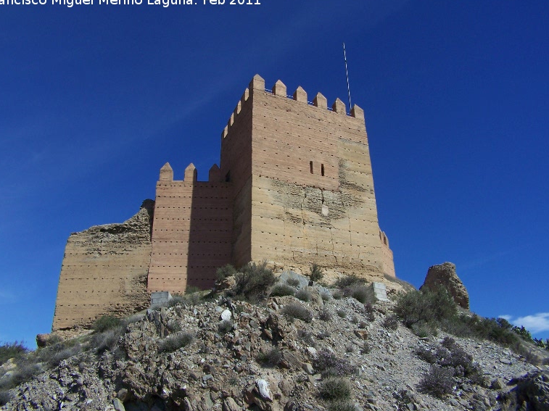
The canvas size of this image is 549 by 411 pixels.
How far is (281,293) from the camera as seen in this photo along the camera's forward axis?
1414 centimetres

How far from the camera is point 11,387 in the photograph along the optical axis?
13.2 metres

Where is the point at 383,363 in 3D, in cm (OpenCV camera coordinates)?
(254, 369, 1222)

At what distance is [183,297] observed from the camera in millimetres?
15232

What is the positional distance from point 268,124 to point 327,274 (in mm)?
5635

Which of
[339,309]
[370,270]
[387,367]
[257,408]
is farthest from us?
[370,270]

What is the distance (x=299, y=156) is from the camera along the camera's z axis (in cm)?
1832

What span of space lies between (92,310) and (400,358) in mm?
10202

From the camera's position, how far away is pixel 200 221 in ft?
60.8

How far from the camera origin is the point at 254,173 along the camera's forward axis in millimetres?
17250

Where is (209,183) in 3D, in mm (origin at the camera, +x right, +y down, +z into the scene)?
(-2405, -829, 19269)

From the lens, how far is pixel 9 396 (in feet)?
41.2

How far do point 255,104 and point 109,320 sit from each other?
880 cm

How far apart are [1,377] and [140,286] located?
15.9 feet

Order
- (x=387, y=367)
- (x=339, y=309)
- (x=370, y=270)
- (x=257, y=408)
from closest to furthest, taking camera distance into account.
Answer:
1. (x=257, y=408)
2. (x=387, y=367)
3. (x=339, y=309)
4. (x=370, y=270)

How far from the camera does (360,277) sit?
17.4 m

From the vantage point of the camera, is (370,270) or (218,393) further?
(370,270)

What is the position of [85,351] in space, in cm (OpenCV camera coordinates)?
(-495, 384, 1369)

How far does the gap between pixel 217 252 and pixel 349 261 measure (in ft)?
14.9

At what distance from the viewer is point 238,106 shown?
2057cm

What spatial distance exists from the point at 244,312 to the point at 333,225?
19.7ft

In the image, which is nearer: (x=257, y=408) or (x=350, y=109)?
(x=257, y=408)

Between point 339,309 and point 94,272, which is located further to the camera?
point 94,272
